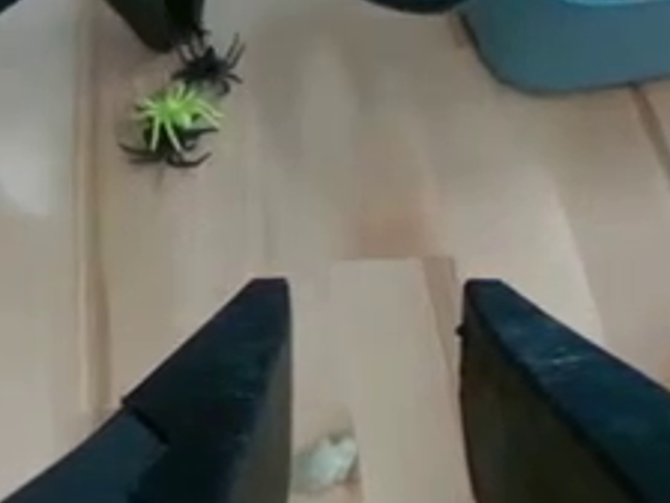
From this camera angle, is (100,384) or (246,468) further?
(100,384)

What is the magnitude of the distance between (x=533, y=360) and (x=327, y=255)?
0.243m

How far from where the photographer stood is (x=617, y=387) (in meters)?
0.081

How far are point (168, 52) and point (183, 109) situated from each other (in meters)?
0.031

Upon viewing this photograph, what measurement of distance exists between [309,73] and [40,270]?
128mm

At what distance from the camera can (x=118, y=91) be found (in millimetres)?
354

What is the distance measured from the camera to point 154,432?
0.233ft

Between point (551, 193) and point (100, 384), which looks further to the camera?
point (551, 193)

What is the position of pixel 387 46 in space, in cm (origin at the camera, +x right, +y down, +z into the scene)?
(2.1, -8.2, 38.3)

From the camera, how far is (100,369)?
296 mm

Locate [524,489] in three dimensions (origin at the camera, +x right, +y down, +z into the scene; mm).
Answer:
(16, 20, 87)

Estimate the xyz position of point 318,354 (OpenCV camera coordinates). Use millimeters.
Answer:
(-5, 32, 308)

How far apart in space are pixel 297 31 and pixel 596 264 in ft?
0.477

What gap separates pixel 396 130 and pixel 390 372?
9.8 centimetres

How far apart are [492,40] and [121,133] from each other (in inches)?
5.63

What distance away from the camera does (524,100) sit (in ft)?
1.234

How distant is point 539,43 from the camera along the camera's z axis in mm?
348

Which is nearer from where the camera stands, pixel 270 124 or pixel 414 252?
pixel 414 252

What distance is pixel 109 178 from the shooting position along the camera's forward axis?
1.093 feet

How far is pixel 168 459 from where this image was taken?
68mm

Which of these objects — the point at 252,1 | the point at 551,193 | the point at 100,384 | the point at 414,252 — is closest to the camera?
the point at 100,384

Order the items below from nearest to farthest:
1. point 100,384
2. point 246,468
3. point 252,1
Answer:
1. point 246,468
2. point 100,384
3. point 252,1

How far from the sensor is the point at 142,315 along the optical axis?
30.7 centimetres
